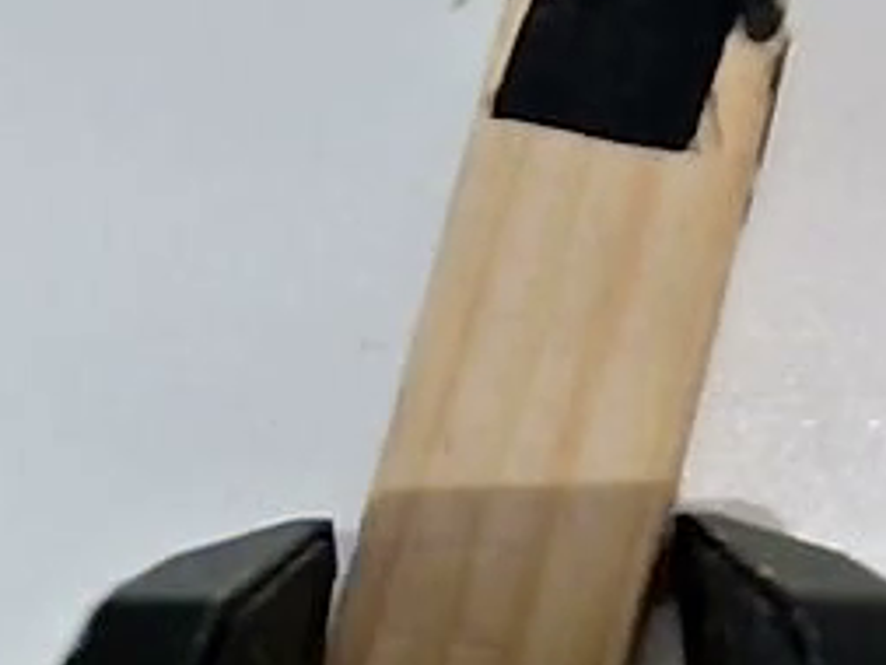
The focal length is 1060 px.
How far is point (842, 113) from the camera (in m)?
0.100
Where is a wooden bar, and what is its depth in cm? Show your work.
Pixel: (513, 526)
Opposite edges: (349, 583), (628, 650)
Apparent span = √((628 − 349)² + (650 − 583)²) = 287 px
True span ≈ 2.5 cm
Depth = focal length × true span / apparent span = 1060 × 2.5 / 287 = 9.2 cm
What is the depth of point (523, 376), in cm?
9.3
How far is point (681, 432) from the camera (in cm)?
9.1
